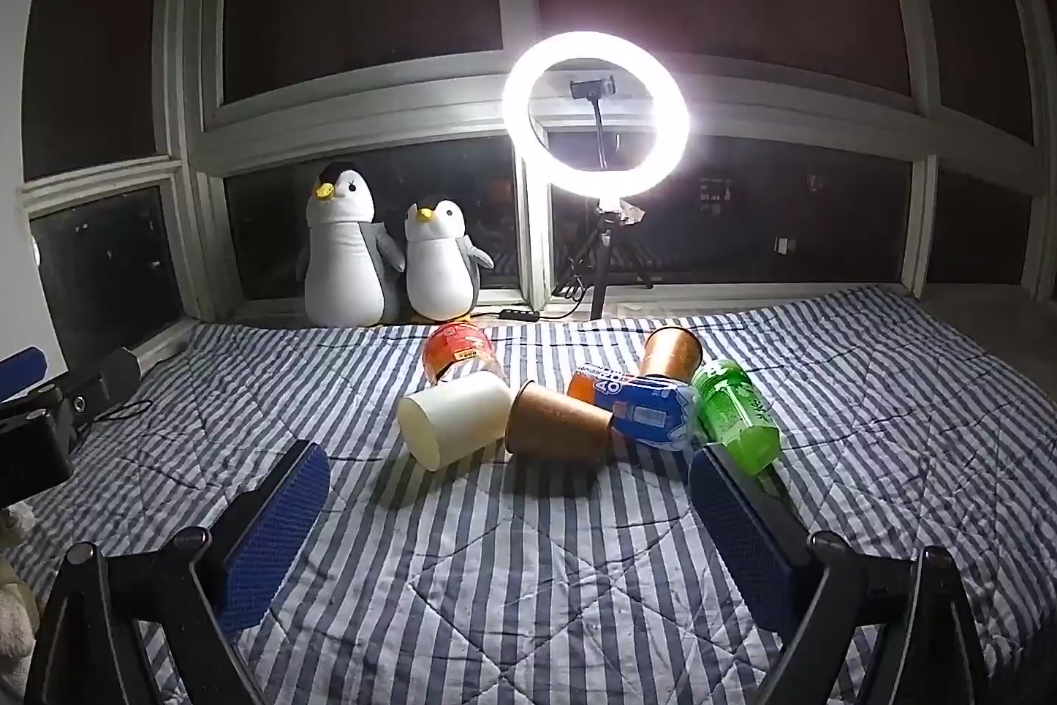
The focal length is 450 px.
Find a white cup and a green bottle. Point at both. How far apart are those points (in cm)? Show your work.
White cup: at (450, 421), depth ≈ 39.3 cm
Green bottle: at (734, 415), depth ≈ 36.5 cm
Offset across the image ≈ 25.5 cm
Depth offset = 39.3 − 36.5 = 2.8 cm
Distance = √(offset across the image² + depth offset²) = √(25.5² + 2.8²) = 25.7 cm
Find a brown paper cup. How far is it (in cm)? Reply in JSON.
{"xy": [673, 352], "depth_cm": 47.9}
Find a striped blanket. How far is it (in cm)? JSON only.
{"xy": [487, 606], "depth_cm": 26.6}
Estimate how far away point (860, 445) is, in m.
0.356
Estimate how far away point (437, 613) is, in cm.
26.1
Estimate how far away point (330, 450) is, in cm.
44.5
